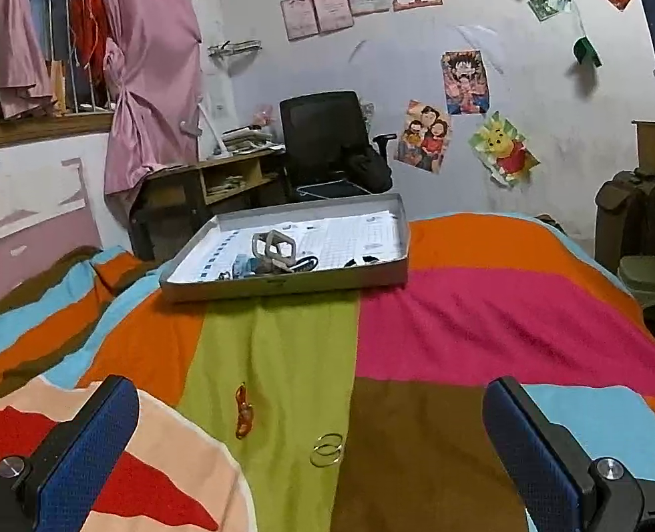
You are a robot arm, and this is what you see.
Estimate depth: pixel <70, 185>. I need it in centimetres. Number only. 119.2
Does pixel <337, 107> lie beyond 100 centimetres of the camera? yes
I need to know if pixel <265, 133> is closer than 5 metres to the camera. yes
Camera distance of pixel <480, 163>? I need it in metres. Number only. 2.140
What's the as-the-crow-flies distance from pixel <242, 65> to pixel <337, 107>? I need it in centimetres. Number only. 71.5
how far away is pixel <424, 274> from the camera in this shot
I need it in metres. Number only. 0.504
